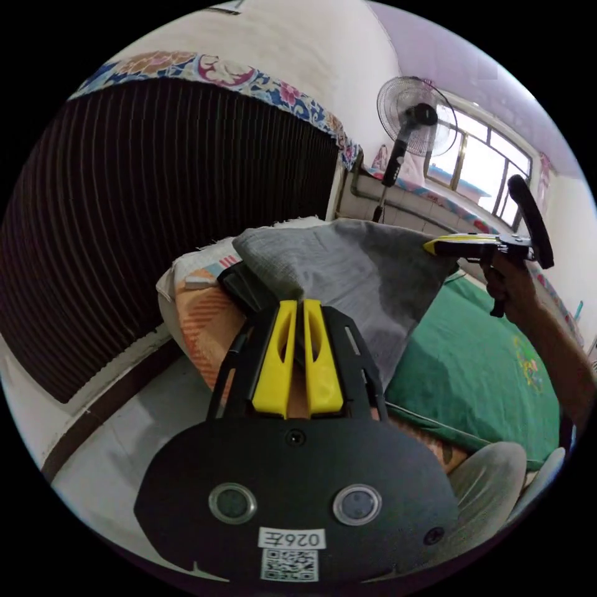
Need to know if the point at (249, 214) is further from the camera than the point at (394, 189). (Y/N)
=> N
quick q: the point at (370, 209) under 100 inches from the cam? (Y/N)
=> Y
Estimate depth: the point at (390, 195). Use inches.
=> Approx. 49.9 inches
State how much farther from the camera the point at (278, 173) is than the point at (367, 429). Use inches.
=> Approx. 22.7 inches
